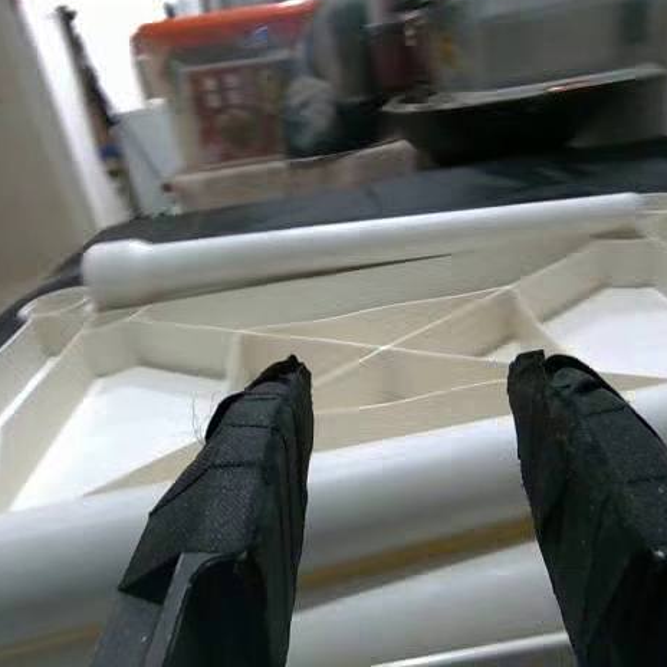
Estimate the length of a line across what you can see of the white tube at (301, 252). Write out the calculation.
Actual span ≈ 38.1 cm
Edge pixels: (84, 278), (638, 213)
Apparent span = √((638 - 84)² + (278 - 213)²) = 558 px
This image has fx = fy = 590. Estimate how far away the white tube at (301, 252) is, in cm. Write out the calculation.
Distance = focal length · actual span / apparent span = 590 · 38.1 / 558 = 40.3 cm
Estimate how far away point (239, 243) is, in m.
0.416
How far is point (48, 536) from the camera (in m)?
0.152
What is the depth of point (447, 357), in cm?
28.5
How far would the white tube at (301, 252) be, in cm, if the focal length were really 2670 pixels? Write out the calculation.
Distance = focal length · actual span / apparent span = 2670 · 38.1 / 558 = 182.3 cm
